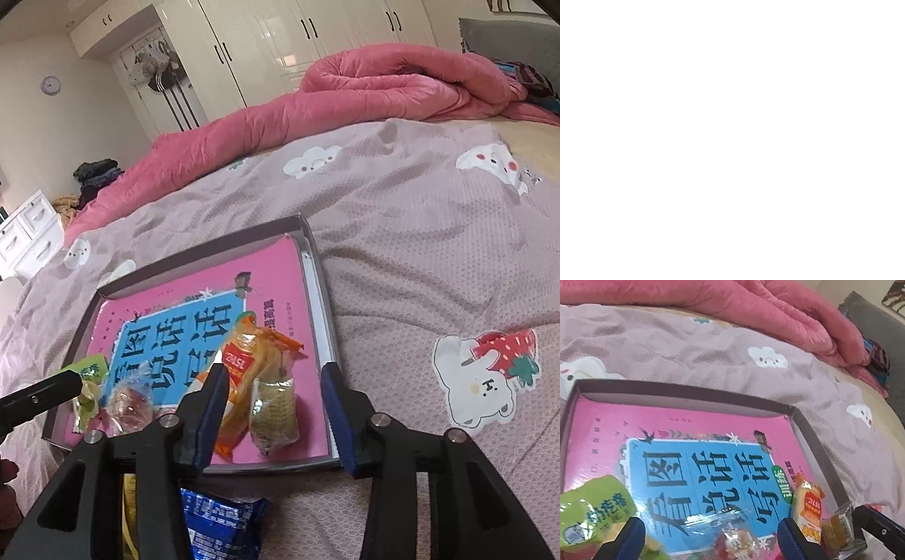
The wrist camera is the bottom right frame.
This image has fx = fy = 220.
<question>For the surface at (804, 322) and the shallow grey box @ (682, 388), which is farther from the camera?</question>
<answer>That would be the surface at (804, 322).</answer>
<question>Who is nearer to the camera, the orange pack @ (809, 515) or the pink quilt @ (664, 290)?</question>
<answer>The orange pack is the nearer one.</answer>
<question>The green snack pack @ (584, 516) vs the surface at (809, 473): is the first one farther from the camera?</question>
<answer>no</answer>
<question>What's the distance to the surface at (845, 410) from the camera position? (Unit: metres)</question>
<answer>It's 0.478 metres away.</answer>
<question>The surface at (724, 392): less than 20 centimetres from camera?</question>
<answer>no</answer>
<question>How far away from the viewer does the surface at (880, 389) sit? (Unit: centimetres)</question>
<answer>I'd say 127.8 centimetres.</answer>
